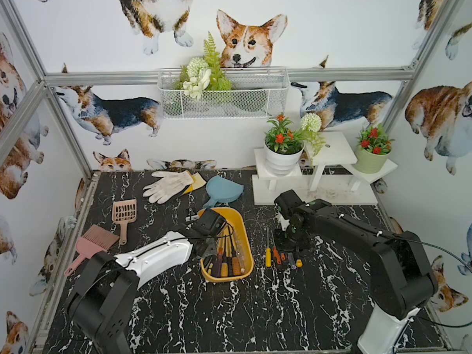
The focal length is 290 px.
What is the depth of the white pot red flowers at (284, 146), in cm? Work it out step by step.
Edge pixels: (284, 116), (284, 175)
True size: about 19.4 cm
Size in the image = 175 - 116 = 59 px
Distance from the camera = focal length * true size / size in the image = 290 * 19.4 / 59 = 95.4 cm
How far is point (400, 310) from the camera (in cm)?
48.9
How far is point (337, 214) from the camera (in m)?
0.645
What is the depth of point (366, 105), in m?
1.067
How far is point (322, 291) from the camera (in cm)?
90.6
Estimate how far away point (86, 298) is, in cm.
47.7
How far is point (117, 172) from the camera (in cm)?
124.6
